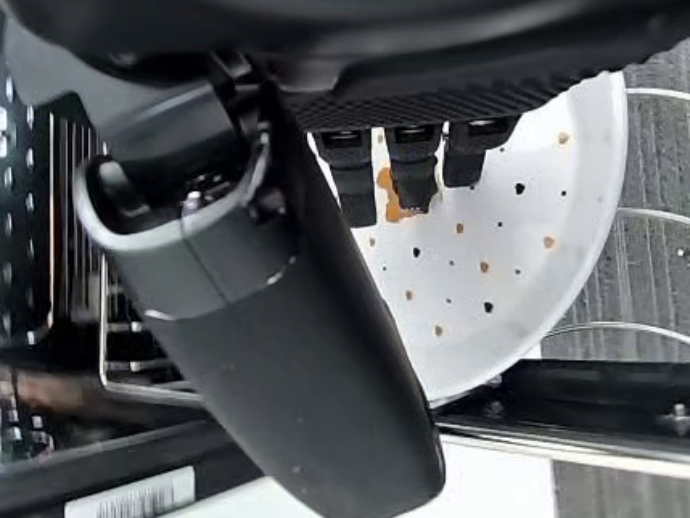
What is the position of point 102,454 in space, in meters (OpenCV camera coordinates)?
(-0.103, 0.083, 0.210)

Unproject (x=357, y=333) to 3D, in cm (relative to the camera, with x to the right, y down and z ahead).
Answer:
(0.2, 0.9, 6.1)

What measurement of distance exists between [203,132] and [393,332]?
1.45 inches

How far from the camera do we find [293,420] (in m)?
0.065

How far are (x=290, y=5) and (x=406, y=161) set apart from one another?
104 mm

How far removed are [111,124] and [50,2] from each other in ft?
0.039

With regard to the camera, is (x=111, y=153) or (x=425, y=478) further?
(x=425, y=478)

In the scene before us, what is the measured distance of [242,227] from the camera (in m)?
0.050

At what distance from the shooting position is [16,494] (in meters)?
0.186

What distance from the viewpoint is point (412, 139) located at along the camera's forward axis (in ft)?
0.417

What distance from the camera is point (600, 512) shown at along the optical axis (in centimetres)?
54.4

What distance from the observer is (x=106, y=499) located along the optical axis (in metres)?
0.206

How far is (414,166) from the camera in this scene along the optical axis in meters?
0.147

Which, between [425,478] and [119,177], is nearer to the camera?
[119,177]

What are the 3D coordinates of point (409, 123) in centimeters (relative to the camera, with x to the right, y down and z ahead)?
(1.1, -2.3, 8.1)

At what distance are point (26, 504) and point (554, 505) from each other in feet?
1.726

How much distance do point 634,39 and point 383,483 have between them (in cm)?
6.7

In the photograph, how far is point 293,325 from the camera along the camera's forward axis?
57 mm

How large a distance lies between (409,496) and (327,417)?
2.6cm

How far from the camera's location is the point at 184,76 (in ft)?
0.164
